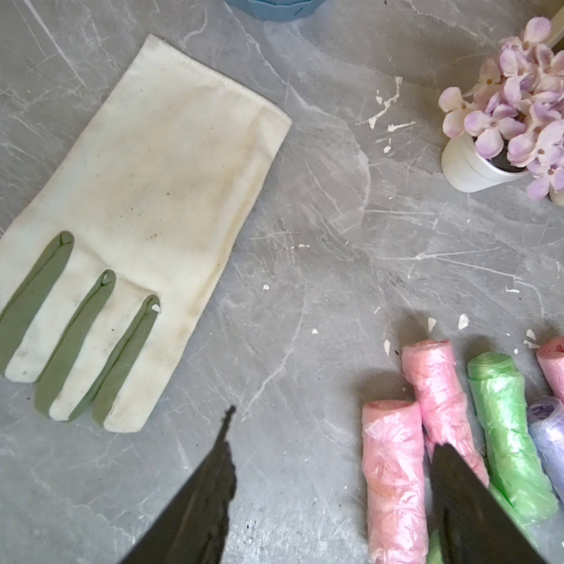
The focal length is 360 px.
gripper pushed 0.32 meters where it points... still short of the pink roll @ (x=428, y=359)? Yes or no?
no

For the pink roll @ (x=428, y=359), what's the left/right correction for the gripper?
0.072 meters to the right

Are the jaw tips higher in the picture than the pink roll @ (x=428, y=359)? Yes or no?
no

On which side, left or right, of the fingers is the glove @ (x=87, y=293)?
left

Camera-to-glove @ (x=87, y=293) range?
about 0.240 meters

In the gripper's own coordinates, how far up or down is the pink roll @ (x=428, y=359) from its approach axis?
0.084 meters down

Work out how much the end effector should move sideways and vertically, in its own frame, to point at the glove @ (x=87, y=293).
0.163 meters to the left, then 0.037 meters down

